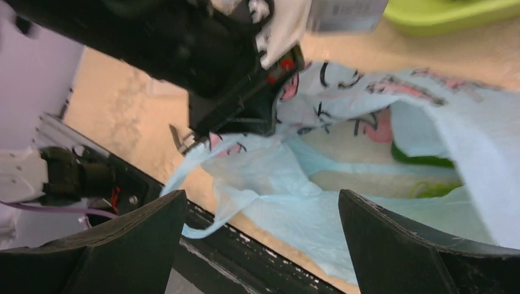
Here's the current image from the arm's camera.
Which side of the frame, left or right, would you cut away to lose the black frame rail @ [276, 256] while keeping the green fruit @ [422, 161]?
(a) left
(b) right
a
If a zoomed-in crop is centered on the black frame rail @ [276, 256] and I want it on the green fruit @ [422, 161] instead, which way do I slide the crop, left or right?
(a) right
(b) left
a
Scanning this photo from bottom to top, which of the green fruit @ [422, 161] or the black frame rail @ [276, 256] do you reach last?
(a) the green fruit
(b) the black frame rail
a
